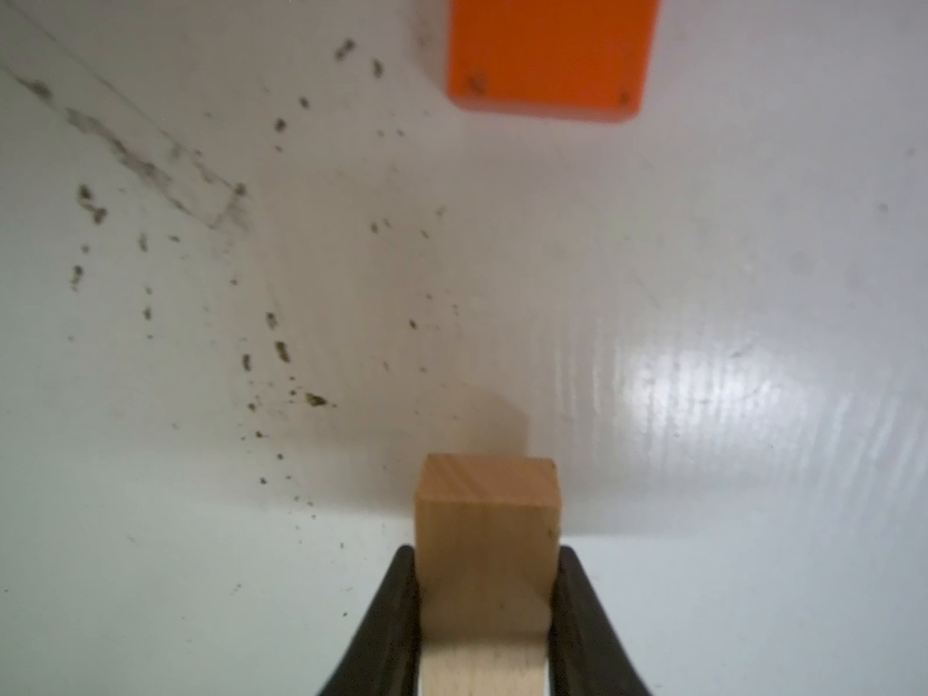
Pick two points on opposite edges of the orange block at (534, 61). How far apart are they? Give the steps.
True span ~ 2.8 cm
Endpoints: (448, 61), (649, 61)
Span in pixels = 649 - 448 = 201 px
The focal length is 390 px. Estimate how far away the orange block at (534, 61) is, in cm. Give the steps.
Depth = focal length * true span / span in pixels = 390 * 2.8 / 201 = 5.4 cm
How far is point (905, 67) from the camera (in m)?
0.061
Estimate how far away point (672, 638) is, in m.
0.113
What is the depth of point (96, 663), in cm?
15.3
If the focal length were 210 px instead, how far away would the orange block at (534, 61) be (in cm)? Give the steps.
Depth = focal length * true span / span in pixels = 210 * 2.8 / 201 = 2.9 cm
